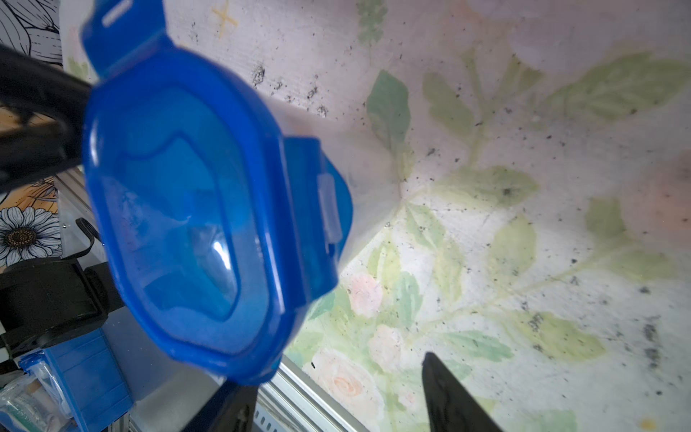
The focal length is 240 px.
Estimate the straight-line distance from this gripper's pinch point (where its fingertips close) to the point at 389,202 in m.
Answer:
0.12

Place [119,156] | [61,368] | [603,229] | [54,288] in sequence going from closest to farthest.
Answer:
1. [119,156]
2. [603,229]
3. [54,288]
4. [61,368]

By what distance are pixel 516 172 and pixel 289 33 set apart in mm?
194

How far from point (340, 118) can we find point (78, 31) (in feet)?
1.32

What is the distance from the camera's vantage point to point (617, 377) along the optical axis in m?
0.15

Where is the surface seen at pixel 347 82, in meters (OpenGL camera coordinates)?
(0.007, 0.101, -0.183)

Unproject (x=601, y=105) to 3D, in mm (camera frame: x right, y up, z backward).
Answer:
(140, 60, -129)

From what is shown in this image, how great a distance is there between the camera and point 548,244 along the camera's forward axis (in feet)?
0.50

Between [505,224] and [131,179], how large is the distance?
0.644 ft

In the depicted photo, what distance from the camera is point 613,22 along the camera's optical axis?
12.1 cm

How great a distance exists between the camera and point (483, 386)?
0.19 meters

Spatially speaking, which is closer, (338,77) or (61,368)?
(338,77)

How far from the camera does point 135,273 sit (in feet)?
0.30

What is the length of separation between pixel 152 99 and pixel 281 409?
352mm

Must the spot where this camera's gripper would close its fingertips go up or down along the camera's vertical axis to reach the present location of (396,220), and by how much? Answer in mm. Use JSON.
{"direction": "up", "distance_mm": 54}

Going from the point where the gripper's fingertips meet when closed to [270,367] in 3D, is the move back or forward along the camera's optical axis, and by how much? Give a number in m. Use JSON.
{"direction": "back", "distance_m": 0.017}

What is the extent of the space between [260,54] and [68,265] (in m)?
0.32

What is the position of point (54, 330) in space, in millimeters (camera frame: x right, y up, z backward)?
(-291, -99, -246)

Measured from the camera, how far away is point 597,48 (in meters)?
0.12

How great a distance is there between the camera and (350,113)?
18.8 centimetres

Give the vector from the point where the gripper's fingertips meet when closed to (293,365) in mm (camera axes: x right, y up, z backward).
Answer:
(-54, -103, -191)

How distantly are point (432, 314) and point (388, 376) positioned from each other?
0.259 feet

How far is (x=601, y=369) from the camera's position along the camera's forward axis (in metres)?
0.16

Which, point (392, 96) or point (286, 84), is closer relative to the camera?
point (392, 96)

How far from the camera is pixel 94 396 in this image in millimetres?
489

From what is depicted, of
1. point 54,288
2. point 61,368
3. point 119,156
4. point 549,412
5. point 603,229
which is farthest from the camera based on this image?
point 61,368
